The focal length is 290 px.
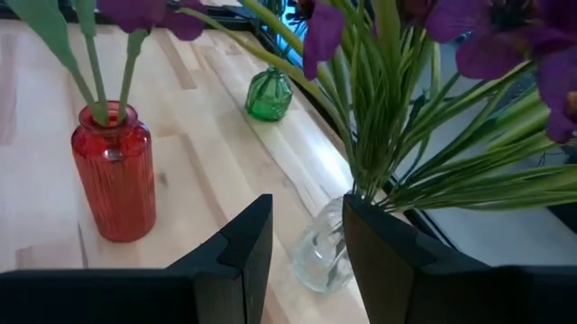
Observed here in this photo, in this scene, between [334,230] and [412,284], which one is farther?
[334,230]

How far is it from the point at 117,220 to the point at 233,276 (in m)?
0.241

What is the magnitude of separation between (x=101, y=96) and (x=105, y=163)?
47 mm

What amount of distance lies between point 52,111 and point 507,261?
2.063m

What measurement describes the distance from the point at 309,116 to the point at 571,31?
43.6 centimetres

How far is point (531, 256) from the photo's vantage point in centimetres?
169.4

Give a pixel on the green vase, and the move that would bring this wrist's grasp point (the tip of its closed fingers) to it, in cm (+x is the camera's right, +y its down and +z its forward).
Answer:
(269, 94), offset (-3.7, -11.3, 32.1)

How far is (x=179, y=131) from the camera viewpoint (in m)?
0.390

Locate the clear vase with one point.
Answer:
[321, 247]

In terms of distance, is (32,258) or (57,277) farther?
(32,258)

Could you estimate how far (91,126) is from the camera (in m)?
0.190

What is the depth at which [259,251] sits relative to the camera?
7.1 cm

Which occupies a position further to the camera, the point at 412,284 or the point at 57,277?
the point at 412,284

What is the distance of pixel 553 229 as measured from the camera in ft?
6.323

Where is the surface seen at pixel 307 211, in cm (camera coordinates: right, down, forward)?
(2.6, 6.3, 35.9)

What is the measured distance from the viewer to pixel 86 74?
41.2 centimetres

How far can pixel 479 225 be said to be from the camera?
1.749m

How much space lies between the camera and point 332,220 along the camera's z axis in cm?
24.3

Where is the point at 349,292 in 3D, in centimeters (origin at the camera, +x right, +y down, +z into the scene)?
(6.5, 13.8, 30.1)
